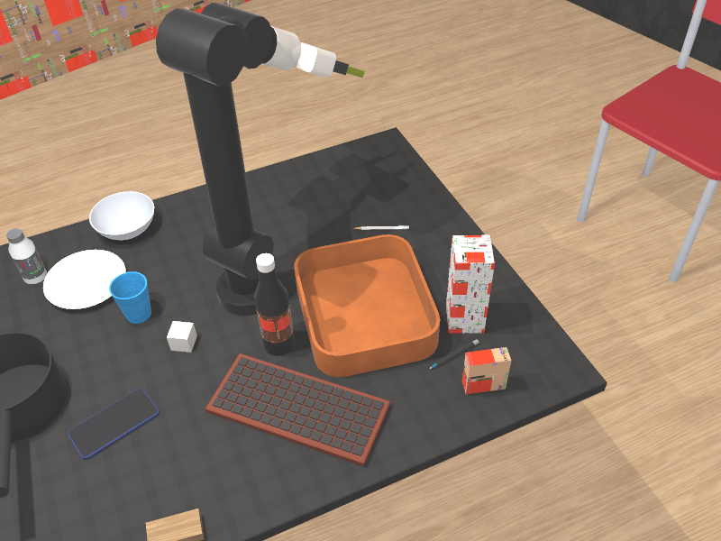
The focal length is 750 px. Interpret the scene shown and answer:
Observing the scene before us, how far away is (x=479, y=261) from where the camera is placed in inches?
51.37

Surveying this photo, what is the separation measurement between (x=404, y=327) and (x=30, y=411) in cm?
68.0

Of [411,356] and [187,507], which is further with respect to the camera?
[411,356]

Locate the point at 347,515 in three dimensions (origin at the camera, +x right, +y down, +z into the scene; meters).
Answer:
(-0.034, 0.633, 1.948)

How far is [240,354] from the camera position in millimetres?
1405

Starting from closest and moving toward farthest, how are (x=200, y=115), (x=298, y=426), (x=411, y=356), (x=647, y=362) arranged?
(x=200, y=115)
(x=298, y=426)
(x=411, y=356)
(x=647, y=362)

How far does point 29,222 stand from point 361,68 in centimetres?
155.6

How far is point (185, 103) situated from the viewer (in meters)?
3.231

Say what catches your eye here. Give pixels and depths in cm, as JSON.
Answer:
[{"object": "plate", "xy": [82, 279], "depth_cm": 156.1}, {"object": "box", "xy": [486, 370], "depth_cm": 130.2}]

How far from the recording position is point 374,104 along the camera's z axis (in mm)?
3193

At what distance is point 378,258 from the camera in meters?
1.578

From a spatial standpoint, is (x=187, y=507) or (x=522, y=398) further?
(x=522, y=398)

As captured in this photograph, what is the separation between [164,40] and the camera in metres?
1.104

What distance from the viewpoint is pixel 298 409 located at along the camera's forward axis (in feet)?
4.321

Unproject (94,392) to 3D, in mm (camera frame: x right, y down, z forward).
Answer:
(-485, 222, 1372)

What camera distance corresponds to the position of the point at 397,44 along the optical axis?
11.530 ft

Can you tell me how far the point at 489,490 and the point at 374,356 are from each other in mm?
819

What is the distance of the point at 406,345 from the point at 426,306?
4.91 inches
